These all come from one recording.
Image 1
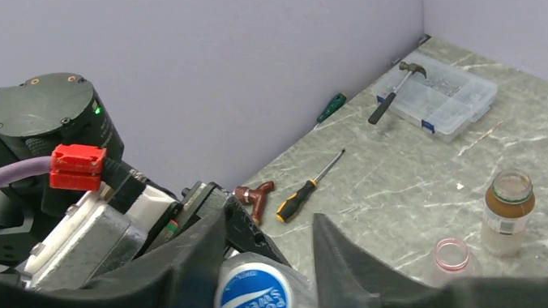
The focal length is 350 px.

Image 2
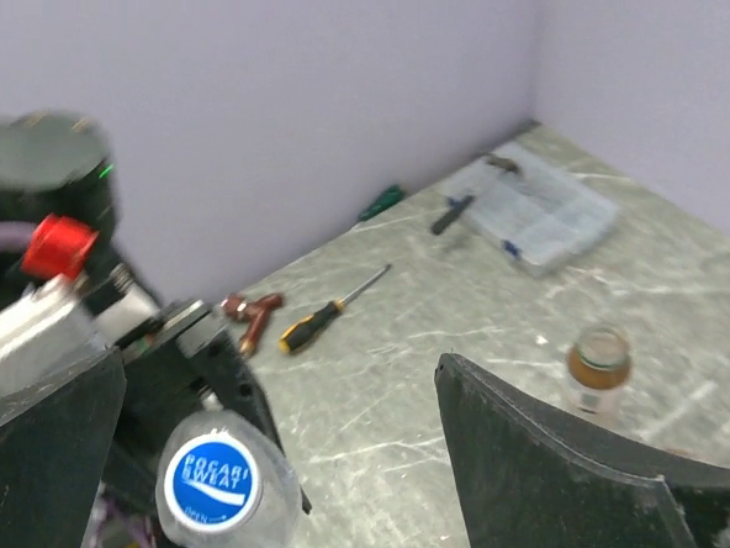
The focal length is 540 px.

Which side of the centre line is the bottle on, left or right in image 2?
Left.
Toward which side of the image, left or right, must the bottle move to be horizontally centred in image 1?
Left.
